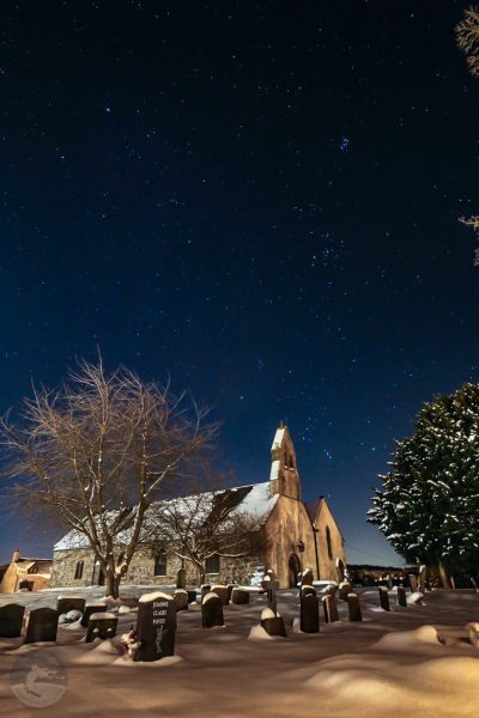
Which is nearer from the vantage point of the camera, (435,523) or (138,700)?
(138,700)

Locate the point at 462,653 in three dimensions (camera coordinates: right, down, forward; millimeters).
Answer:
(2734, 3614, 5184)

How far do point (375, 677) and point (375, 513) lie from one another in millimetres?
27118

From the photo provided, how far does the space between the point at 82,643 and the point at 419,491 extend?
2365cm

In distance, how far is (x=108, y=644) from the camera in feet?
22.1

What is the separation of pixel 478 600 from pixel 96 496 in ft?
54.8

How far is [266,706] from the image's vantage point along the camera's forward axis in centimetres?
370

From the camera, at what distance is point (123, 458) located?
17.1 m

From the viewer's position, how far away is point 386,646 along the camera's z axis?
5660 mm

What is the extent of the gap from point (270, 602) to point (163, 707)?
390 inches

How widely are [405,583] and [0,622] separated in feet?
83.4

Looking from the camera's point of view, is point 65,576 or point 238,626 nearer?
point 238,626

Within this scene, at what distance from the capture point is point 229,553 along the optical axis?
89.3 ft

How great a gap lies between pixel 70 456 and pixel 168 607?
11496 millimetres

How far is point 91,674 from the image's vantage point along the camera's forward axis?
199 inches

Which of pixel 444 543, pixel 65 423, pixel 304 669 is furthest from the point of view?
pixel 444 543

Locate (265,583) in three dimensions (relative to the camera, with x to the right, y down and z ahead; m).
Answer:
(1.03, 9.02, 17.00)

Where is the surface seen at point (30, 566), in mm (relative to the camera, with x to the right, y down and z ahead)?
(-21332, 21209, 43219)

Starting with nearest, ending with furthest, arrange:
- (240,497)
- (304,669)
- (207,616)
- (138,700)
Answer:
1. (138,700)
2. (304,669)
3. (207,616)
4. (240,497)

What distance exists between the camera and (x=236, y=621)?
35.9 ft

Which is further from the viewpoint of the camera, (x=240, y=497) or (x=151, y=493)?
(x=240, y=497)

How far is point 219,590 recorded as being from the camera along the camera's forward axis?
14273 mm

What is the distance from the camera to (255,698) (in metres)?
3.94
